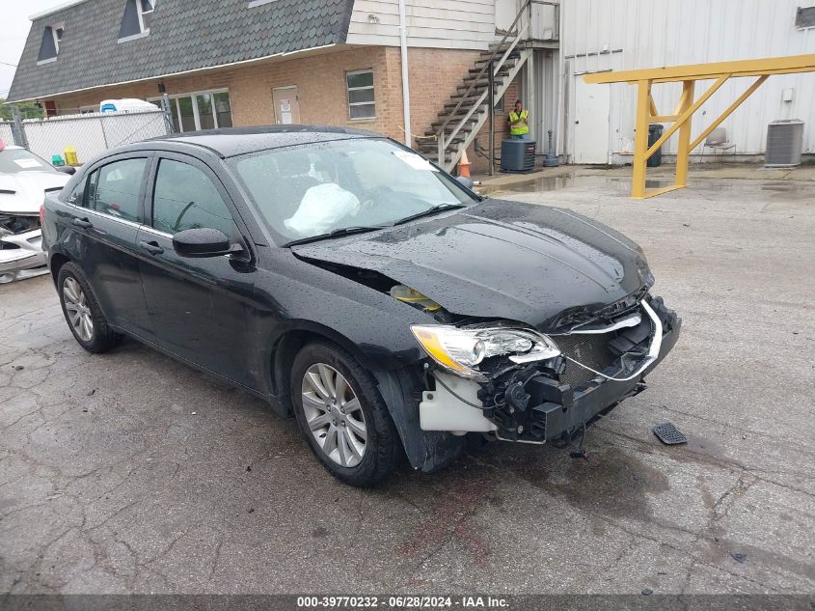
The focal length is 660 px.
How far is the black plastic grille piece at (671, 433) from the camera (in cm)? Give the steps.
Edges: (660, 423), (680, 445)
Physical size ≈ 16.2 cm
Apparent size = sqrt((680 - 660)^2 + (445 - 423)^2) = 30 px
Distance = focal length * physical size / apparent size = 660 * 16.2 / 30 = 356.4 cm
